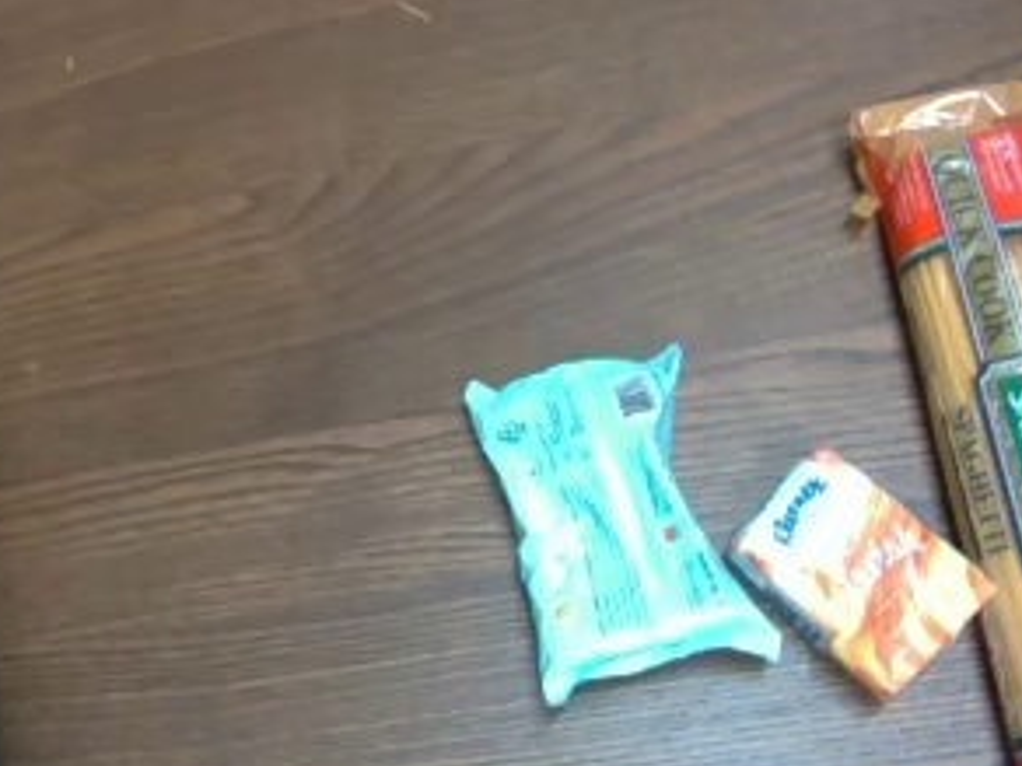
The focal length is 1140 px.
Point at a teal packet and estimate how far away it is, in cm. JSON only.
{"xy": [642, 606], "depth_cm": 39.1}
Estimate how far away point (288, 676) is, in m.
0.430
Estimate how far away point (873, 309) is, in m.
0.446
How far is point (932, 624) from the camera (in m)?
0.374
